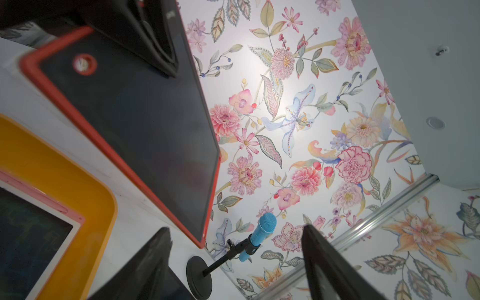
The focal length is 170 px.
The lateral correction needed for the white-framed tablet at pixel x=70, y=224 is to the left.
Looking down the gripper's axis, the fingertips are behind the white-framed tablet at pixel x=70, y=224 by 5.4 inches.
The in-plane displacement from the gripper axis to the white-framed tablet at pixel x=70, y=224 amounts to 11.3 inches left and 6.3 inches down.
